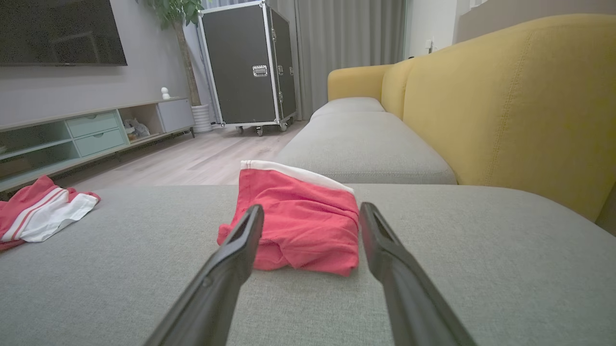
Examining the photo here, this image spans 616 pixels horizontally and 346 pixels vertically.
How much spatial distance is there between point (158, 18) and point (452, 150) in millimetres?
3614

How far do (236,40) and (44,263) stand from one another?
266.7 centimetres

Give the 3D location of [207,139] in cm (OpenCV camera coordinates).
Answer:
(-120.2, -63.2, 282.4)

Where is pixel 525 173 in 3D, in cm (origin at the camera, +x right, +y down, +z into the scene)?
(48.9, -4.4, 52.0)

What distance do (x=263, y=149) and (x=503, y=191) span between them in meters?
2.015

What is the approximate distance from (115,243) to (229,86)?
8.642 ft

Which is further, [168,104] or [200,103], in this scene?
[200,103]

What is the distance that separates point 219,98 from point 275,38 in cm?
87.6

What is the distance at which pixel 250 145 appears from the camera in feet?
7.931

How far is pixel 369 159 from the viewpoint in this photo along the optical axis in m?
0.678

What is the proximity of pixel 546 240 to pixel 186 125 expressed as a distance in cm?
319.1

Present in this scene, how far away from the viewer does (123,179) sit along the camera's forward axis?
1.766 metres

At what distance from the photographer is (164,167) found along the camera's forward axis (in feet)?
6.379

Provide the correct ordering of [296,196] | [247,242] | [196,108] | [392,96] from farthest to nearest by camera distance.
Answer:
[196,108], [392,96], [296,196], [247,242]

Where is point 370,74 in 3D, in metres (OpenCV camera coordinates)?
(0.670, -1.272, 2.532)

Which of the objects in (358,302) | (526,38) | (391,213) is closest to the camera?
(358,302)

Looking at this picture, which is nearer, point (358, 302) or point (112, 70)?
point (358, 302)

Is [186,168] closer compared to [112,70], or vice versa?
[186,168]

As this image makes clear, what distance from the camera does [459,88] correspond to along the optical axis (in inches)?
26.76

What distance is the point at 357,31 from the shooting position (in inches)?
122.98

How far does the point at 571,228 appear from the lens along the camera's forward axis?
31.0cm

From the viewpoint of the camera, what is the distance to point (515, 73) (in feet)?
1.552

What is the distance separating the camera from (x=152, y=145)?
9.104ft
